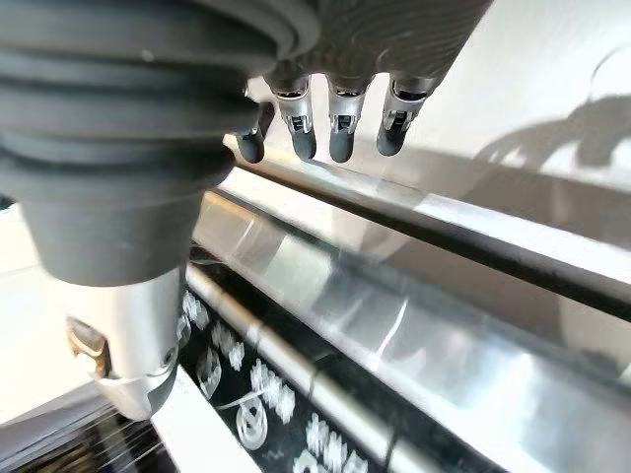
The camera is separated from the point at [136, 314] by 0.09 m.
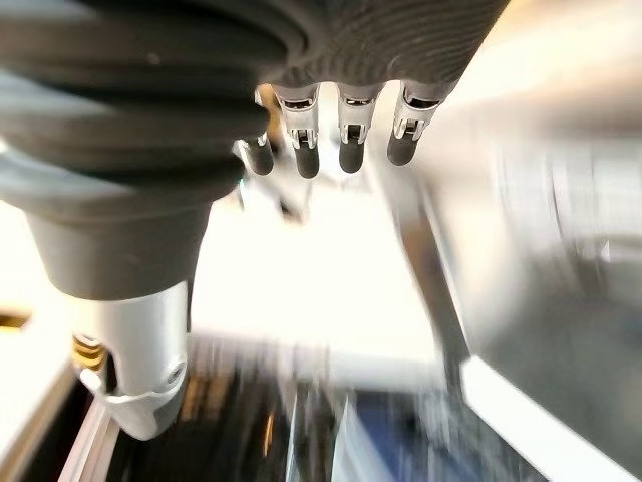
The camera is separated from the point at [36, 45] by 0.04 m.
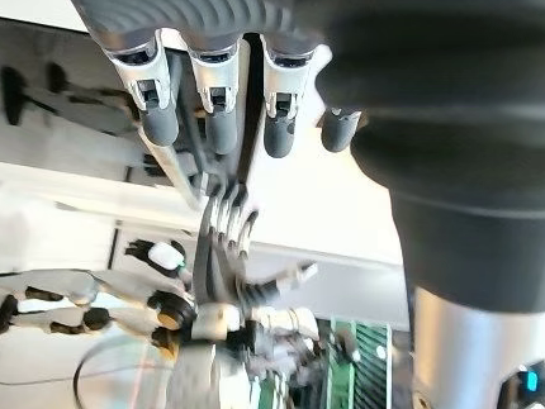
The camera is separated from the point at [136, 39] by 0.10 m.
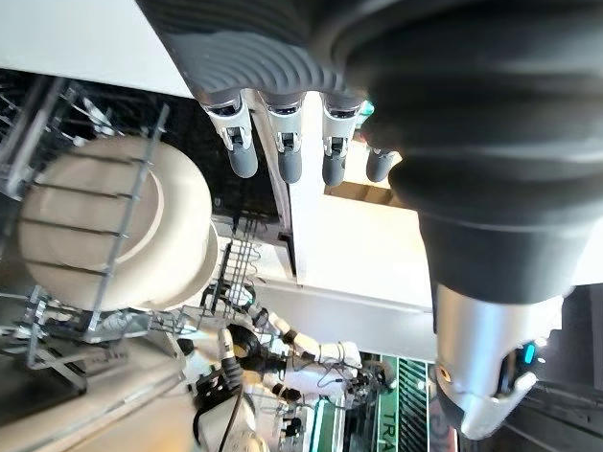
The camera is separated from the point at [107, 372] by 0.48 m.
